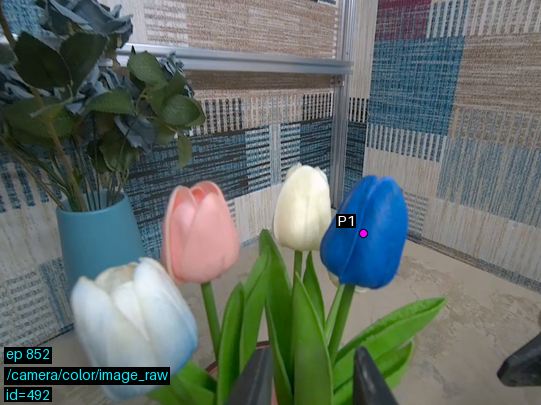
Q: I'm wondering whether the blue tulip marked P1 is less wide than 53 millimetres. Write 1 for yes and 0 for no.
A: 1
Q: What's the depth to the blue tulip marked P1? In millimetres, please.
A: approx. 112 millimetres
